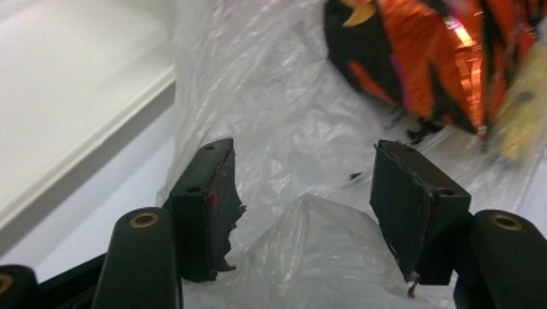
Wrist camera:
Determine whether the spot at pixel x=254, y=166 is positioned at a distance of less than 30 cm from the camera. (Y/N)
Y
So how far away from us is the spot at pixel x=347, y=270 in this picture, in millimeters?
Approx. 118 mm
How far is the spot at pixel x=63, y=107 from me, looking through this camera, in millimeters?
Approx. 193 mm
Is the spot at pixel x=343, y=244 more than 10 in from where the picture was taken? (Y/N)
N
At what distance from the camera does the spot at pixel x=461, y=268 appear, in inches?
Approx. 2.8 in
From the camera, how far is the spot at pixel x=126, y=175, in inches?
Approx. 6.6 in
